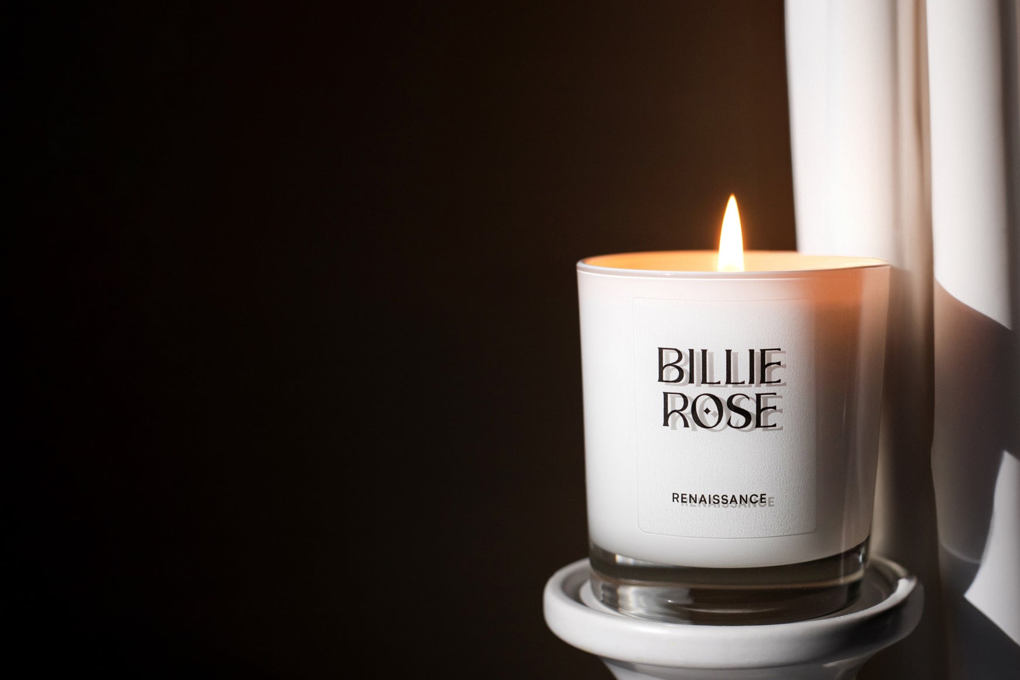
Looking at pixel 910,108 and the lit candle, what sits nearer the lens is the lit candle.
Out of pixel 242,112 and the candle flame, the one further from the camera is pixel 242,112.
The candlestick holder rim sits 368 millimeters from the camera.
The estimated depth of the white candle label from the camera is 377 millimeters.
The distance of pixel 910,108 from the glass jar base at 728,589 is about 155 millimeters.
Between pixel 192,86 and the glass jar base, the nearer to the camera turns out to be the glass jar base.
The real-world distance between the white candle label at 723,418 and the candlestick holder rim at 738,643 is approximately 56 millimeters.
